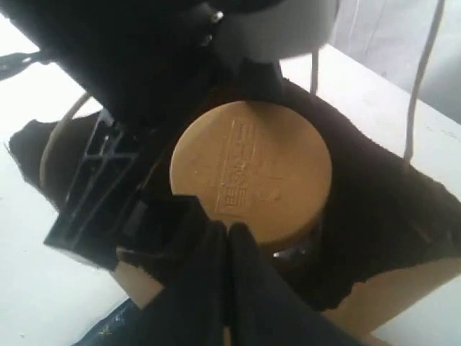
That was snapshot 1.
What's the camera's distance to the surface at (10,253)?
46.9 cm

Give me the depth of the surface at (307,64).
60.2 cm

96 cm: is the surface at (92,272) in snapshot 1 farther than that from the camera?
nope

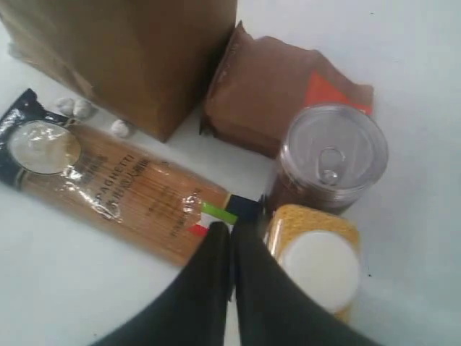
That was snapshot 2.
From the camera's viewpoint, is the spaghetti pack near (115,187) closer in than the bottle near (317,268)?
nope

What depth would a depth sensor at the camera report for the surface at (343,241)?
18.6 cm

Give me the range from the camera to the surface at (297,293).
7.6 cm

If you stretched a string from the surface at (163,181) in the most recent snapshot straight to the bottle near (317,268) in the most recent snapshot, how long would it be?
19.0 cm

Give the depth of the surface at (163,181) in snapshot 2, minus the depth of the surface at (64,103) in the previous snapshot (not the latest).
-26.7 cm

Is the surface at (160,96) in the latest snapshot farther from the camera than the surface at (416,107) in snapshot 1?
nope

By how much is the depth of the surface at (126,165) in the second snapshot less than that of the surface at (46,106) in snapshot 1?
26.6 cm

